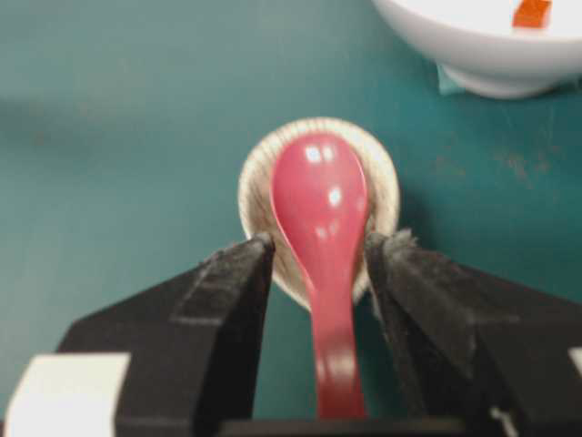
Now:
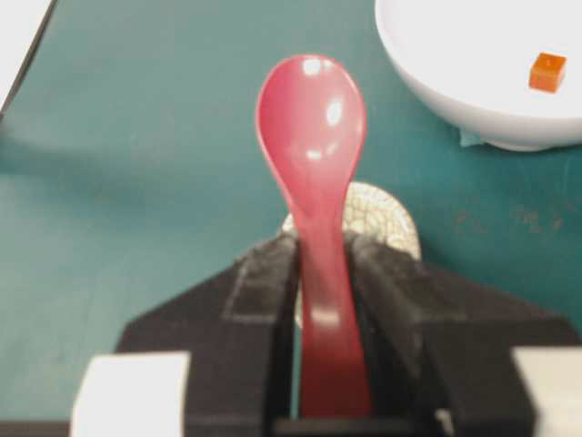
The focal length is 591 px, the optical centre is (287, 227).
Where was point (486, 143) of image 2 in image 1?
[466, 91]
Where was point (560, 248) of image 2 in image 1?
[548, 191]
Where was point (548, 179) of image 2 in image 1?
[533, 123]
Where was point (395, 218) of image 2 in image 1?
[370, 153]
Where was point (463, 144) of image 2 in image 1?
[442, 92]
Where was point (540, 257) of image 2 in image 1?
[527, 200]
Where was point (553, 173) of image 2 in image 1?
[537, 116]
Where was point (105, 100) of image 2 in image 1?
[52, 47]
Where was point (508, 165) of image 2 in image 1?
[490, 109]
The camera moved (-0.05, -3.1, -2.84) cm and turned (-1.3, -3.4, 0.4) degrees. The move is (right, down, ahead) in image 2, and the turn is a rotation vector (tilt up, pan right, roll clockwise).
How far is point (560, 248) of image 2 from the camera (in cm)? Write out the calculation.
In image 1: (548, 191)
Lens distortion: small
Corrected for the turn = (548, 191) rotated by (1.3, 3.4, -0.4) degrees = (591, 174)
Parallax in y = 174 - 248 = -74 px
Pixels from centre = 174 - 227 = -53 px
Depth = (focal length * move down - pixels from centre * move ahead) / parallax = (591 * (-3.1) - (-53) * (-2.84)) / (-74) = (-1832.1 - 150.52) / (-74) = -1982.62 / (-74) = 26.8 cm
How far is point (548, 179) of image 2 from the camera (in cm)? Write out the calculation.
In image 1: (533, 123)
Lens distortion: small
Corrected for the turn = (533, 123) rotated by (1.3, 3.4, -0.4) degrees = (576, 104)
Parallax in y = 104 - 179 = -75 px
Pixels from centre = 104 - 227 = -123 px
Depth = (focal length * move down - pixels from centre * move ahead) / parallax = (591 * (-3.1) - (-123) * (-2.84)) / (-75) = (-1832.1 - 349.32) / (-75) = -2181.42 / (-75) = 29.1 cm
